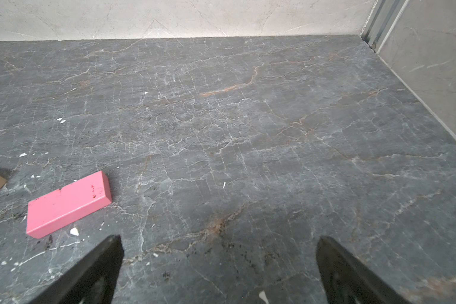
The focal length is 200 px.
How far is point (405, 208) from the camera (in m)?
0.18
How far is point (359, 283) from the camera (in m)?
0.07
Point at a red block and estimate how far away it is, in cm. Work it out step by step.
Position in the image: (63, 206)
Endpoints: (59, 188), (74, 221)
Apparent size = sqrt((74 - 59)^2 + (221 - 188)^2) = 36 px
Real size: about 3.1 cm
Distance from the camera = focal length * real size / apparent size = 200 * 3.1 / 36 = 17.2 cm
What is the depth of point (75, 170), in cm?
20.7
